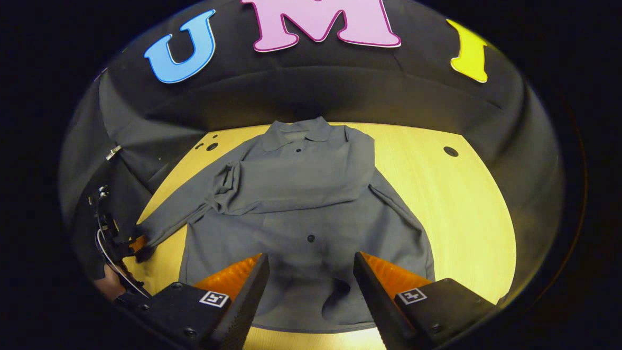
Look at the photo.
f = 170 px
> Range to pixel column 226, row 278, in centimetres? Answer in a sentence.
Seen from the camera, pixel column 226, row 278 lies at a depth of 8.4 centimetres.
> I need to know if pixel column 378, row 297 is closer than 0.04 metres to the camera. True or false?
false
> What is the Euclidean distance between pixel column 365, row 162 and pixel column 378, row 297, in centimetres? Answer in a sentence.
The 3D distance between pixel column 365, row 162 and pixel column 378, row 297 comes to 32.8 centimetres.
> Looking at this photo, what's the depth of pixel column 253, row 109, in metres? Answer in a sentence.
From the lens, pixel column 253, row 109 is about 0.534 metres away.
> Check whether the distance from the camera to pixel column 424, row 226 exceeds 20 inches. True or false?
false
